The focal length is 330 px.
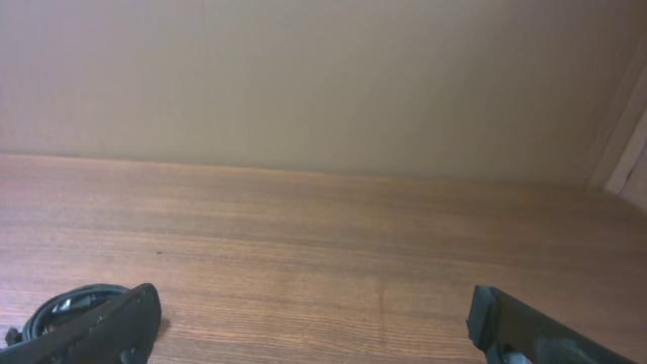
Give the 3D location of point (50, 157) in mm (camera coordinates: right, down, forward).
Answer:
(-530, -47, 637)

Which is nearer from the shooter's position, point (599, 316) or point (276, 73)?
point (599, 316)

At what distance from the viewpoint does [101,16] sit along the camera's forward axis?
0.54 m

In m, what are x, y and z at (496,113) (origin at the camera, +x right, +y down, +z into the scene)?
(0.317, -0.121, 0.584)

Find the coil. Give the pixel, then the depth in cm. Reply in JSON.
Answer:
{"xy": [66, 309], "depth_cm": 28.7}

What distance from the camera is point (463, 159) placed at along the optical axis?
0.62 meters

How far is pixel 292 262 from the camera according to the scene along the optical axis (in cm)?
39.1

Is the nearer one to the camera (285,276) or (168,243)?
(285,276)

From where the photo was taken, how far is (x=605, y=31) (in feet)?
1.70

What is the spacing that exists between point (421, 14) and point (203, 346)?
54.4cm

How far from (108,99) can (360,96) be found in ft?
1.52

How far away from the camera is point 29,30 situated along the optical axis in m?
0.56

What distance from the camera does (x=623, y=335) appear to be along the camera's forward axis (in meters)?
0.32

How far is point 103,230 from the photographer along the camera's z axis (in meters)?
0.43

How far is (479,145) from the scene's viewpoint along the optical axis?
61.1 centimetres

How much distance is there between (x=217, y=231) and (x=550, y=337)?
42.1 centimetres

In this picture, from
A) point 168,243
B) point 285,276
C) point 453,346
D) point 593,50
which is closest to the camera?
point 453,346

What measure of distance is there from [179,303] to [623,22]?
0.74 metres
